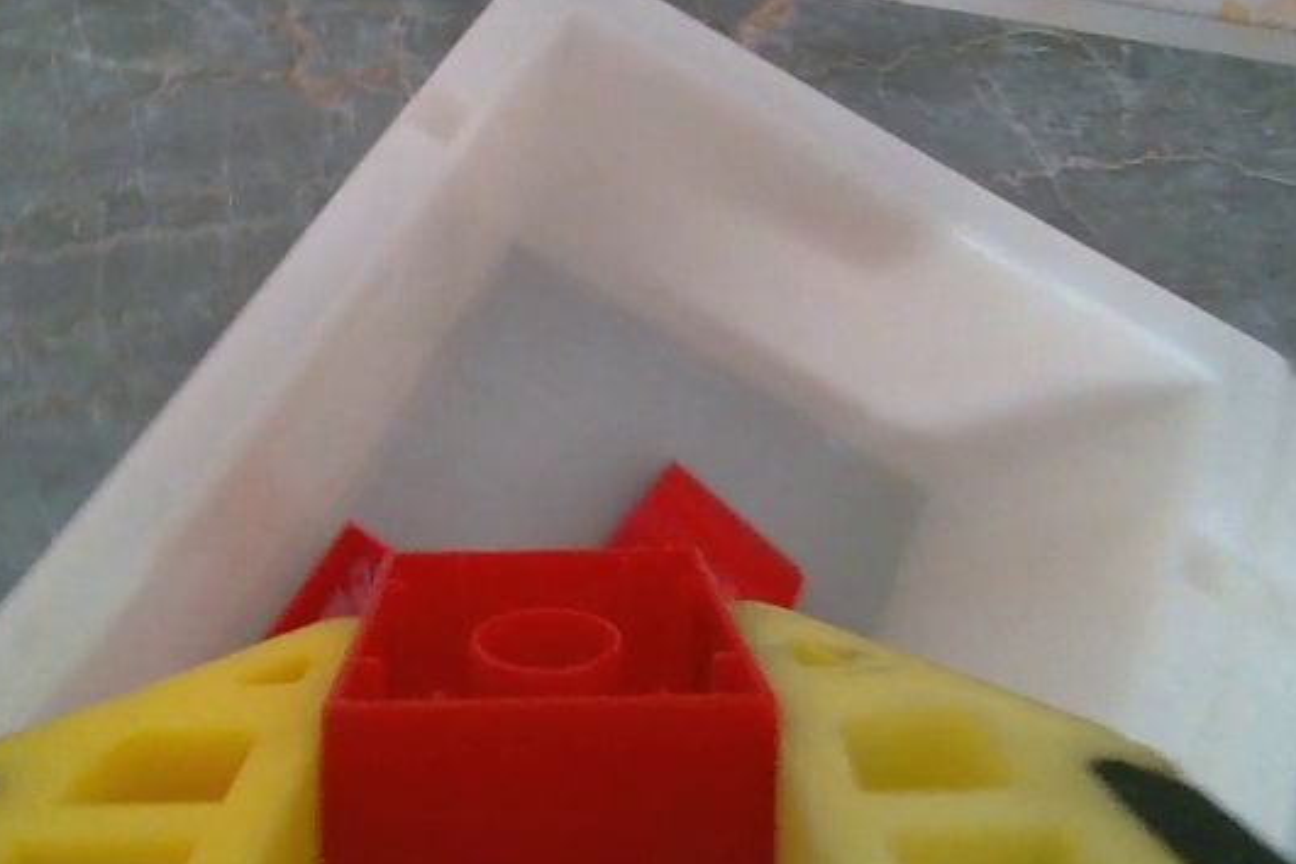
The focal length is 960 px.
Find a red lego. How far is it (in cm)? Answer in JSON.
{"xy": [550, 718], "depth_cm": 6.5}
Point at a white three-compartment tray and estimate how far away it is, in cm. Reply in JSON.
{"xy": [621, 252], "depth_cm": 17.8}
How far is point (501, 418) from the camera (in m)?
0.188
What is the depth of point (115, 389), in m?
0.183
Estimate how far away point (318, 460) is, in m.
0.138
